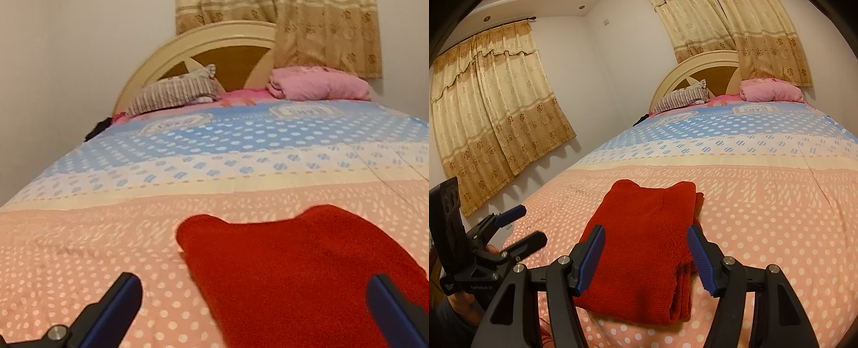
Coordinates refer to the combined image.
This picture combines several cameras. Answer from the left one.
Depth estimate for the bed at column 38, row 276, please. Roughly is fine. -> 34cm
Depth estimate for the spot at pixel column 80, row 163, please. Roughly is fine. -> 88cm
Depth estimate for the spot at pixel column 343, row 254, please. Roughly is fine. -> 24cm
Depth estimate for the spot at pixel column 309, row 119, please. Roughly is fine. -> 97cm
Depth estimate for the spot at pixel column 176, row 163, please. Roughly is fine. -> 68cm
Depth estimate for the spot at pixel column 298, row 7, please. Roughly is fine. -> 159cm
